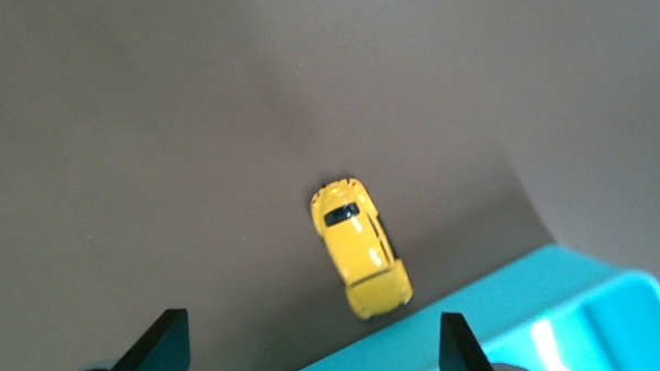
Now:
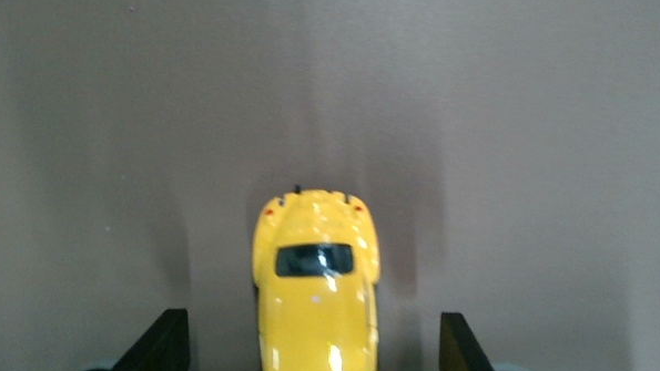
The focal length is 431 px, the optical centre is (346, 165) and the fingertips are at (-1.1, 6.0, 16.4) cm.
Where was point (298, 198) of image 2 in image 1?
[325, 189]
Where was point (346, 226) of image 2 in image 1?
[351, 193]
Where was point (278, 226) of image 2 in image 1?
[320, 206]
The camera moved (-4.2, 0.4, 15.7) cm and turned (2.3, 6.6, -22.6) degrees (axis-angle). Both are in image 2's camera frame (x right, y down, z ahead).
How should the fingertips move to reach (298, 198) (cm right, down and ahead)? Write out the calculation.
Same point in image 1: (325, 189)
Lens distortion: small
Corrected for the turn = (325, 189) rotated by (-2.3, -6.6, 22.6) degrees = (265, 187)
Parallax in x = 265 - 298 = -33 px
Pixels from centre = 265 - 346 = -81 px
Depth = (focal length × move right - pixels from centre × move ahead) / parallax = (431 × (-4.2) - (-81) × 15.7) / (-33) = (-1810.2 - (-1271.7)) / (-33) = -538.5 / (-33) = 16.3 cm
Right of the camera = (x - centre x) × depth / focal length = (298 - 346) × 16.3 / 431 = -1.8 cm
Down from the camera = (y - centre y) × depth / focal length = (198 - 165) × 16.3 / 431 = 1.2 cm
From the fingertips = (right, down, depth) - fingertips = (-1.8, 1.2, 16.3) - (-1.1, 6.0, 16.4) = (-0.7, -4.8, -0.1) cm
Is that point where the fingertips would close? no
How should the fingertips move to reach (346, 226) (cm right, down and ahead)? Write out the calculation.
Same point in image 1: (351, 193)
Lens distortion: small
Corrected for the turn = (351, 193) rotated by (-2.3, -6.6, 22.6) degrees = (288, 200)
Parallax in x = 288 - 346 = -58 px
Pixels from centre = 288 - 346 = -58 px
Depth = (focal length × move right - pixels from centre × move ahead) / parallax = (431 × (-4.2) - (-58) × 15.7) / (-58) = (-1810.2 - (-910.6)) / (-58) = -899.6 / (-58) = 15.5 cm
Right of the camera = (x - centre x) × depth / focal length = (346 - 346) × 15.5 / 431 = 0.0 cm
Down from the camera = (y - centre y) × depth / focal length = (226 - 165) × 15.5 / 431 = 2.2 cm
From the fingertips = (right, down, depth) - fingertips = (0.0, 2.2, 15.5) - (-1.1, 6.0, 16.4) = (1.1, -3.8, -0.9) cm
Is that point where the fingertips would close? no
